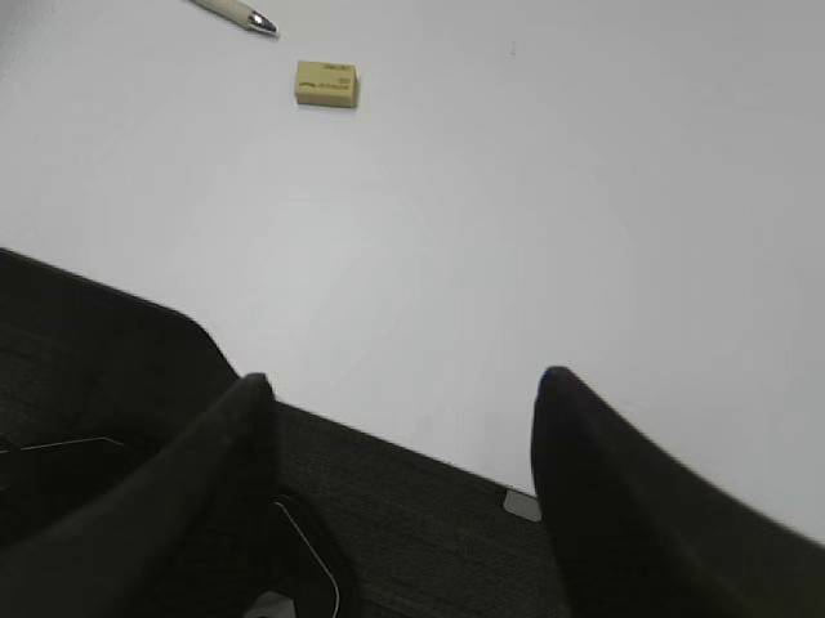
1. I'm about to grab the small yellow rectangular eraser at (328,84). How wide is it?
23 millimeters.
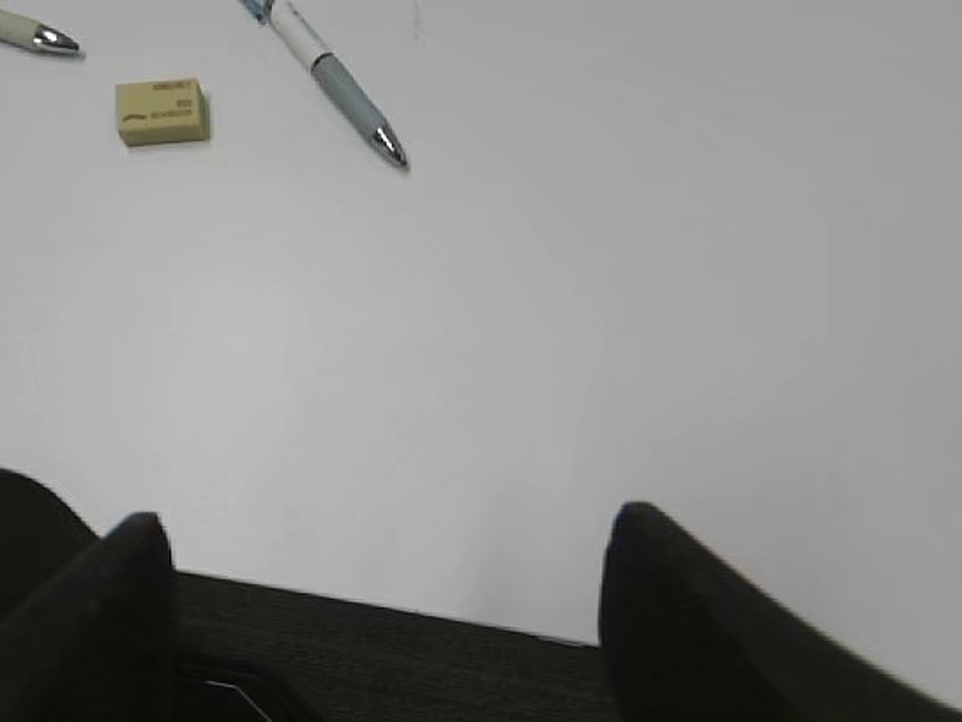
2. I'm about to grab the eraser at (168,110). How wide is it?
23 millimeters.
